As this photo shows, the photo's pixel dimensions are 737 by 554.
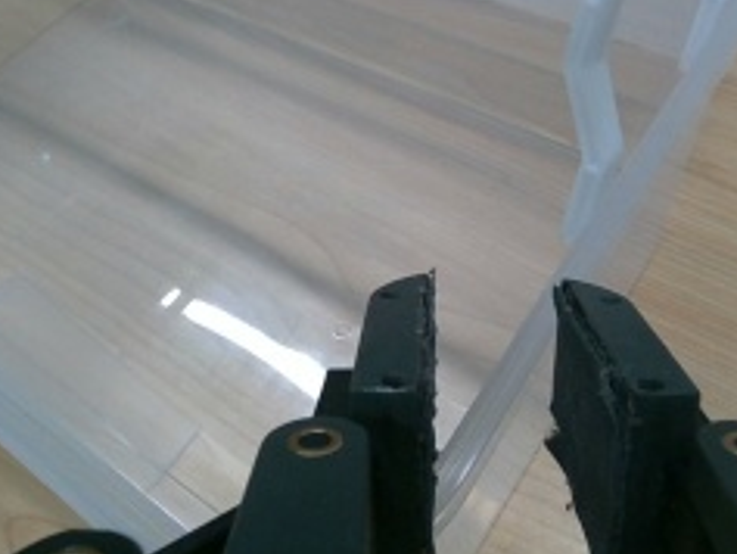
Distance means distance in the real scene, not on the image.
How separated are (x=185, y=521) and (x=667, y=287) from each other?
0.17 meters

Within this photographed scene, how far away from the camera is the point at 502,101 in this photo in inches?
10.67

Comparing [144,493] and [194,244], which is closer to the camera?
[144,493]

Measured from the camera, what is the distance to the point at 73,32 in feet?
1.14

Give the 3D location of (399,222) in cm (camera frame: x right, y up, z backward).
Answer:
(1.2, 2.0, -24.7)

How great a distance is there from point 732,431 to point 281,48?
0.28 m

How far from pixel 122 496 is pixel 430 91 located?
189mm

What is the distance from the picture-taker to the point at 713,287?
0.686ft

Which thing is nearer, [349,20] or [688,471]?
[688,471]

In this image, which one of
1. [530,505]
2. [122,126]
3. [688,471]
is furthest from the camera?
[122,126]

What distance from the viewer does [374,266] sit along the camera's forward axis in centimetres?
23.8

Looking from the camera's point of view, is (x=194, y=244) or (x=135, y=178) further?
(x=135, y=178)

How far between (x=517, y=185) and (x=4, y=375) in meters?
0.19

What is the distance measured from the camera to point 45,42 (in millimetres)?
346

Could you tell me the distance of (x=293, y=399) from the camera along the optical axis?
0.708ft

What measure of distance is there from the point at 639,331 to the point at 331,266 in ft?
0.53

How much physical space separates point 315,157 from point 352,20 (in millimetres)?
84

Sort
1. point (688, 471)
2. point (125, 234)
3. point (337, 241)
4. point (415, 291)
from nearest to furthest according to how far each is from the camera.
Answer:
point (688, 471) → point (415, 291) → point (337, 241) → point (125, 234)

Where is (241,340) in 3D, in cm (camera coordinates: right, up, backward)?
(-4.2, -2.2, -23.1)

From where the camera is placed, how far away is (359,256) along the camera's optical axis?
24.1 cm

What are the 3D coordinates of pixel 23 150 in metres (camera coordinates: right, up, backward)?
(-0.146, 0.054, -0.304)

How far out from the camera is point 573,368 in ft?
0.30

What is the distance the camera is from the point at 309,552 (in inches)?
2.24
